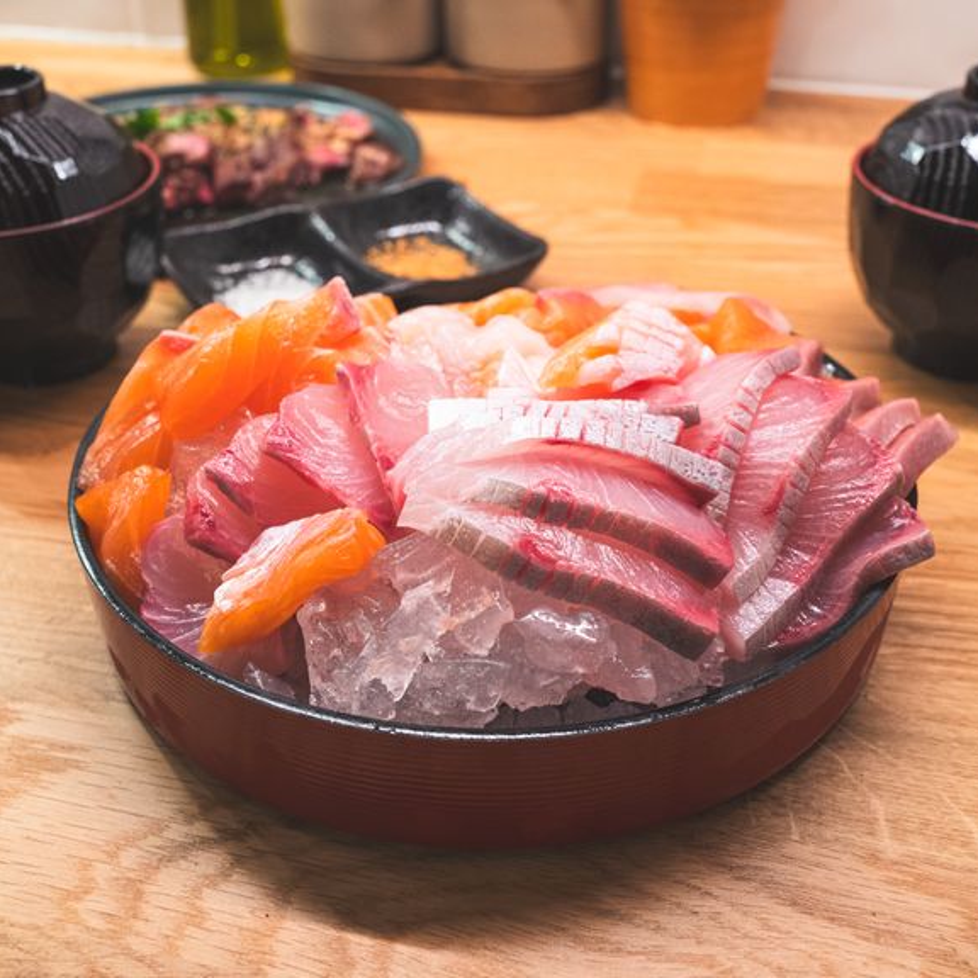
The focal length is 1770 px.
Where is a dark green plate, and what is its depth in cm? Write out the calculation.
Location: (282, 99)
Endpoints: (89, 99), (418, 146)
Apparent size = √((418 − 89)² + (146 − 99)²) = 332 px
Physical size ≈ 17.1 cm
Depth = focal length × physical size ÷ apparent size = 1770 × 17.1 ÷ 332 = 91.2 cm
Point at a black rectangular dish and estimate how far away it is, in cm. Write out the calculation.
Location: (350, 248)
Endpoints: (163, 262), (540, 238)
Apparent size = √((540 − 163)² + (262 − 238)²) = 378 px
Physical size ≈ 16.0 cm
Depth = focal length × physical size ÷ apparent size = 1770 × 16.0 ÷ 378 = 74.9 cm
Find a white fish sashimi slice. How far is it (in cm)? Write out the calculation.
Location: (557, 432)
Endpoints: (411, 449), (724, 469)
Apparent size = √((724 − 411)² + (469 − 449)²) = 314 px
Physical size ≈ 8.2 cm
Depth = focal length × physical size ÷ apparent size = 1770 × 8.2 ÷ 314 = 46.2 cm
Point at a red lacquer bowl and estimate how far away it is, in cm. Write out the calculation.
Location: (489, 761)
Endpoints: (136, 707), (809, 747)
Apparent size = √((809 − 136)² + (747 − 707)²) = 674 px
Physical size ≈ 17.6 cm
Depth = focal length × physical size ÷ apparent size = 1770 × 17.6 ÷ 674 = 46.2 cm
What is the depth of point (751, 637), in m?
0.459
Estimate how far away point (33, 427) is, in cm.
65.2
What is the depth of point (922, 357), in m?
0.675
